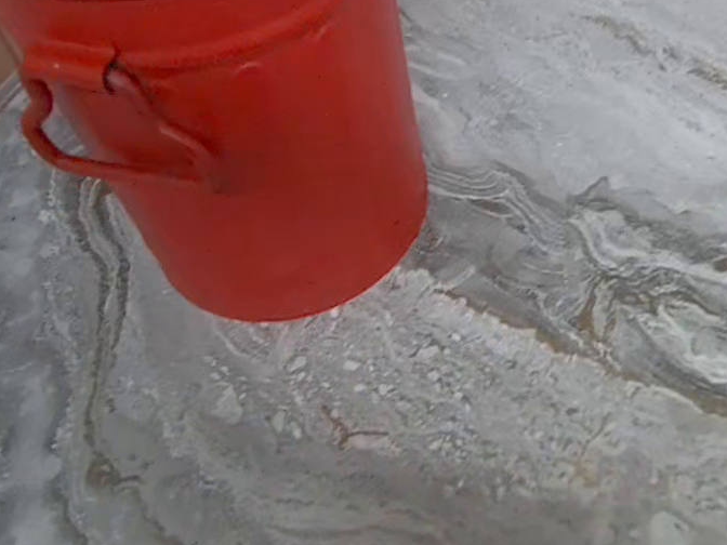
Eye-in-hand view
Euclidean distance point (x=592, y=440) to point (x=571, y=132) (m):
0.113
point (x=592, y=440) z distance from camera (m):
0.198
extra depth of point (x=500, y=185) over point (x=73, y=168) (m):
0.060
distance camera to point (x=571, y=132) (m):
0.262
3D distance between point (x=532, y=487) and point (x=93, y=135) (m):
0.134
